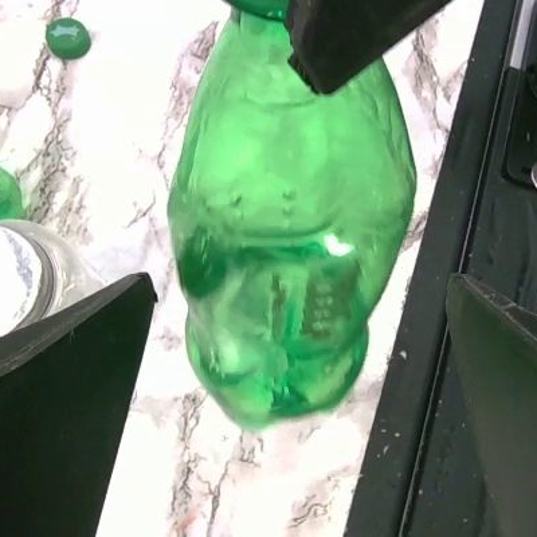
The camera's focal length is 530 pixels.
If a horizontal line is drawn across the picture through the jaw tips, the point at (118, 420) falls below it.
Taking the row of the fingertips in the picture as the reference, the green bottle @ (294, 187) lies above it.
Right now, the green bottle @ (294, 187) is 5.5 cm from the gripper tips.
